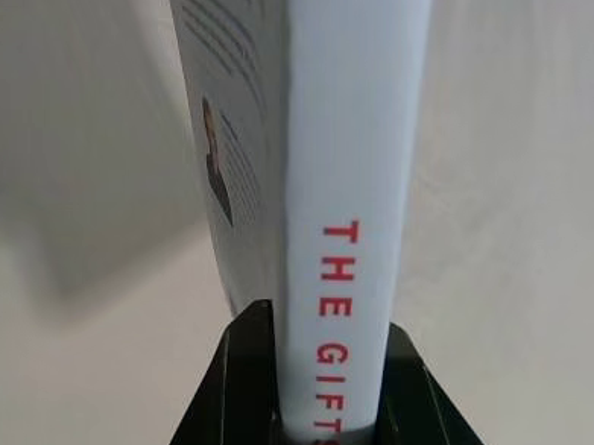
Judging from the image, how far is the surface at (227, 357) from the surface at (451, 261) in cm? 40.8 centimeters
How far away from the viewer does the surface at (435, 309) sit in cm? 44.9 centimeters
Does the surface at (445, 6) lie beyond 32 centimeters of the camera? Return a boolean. True
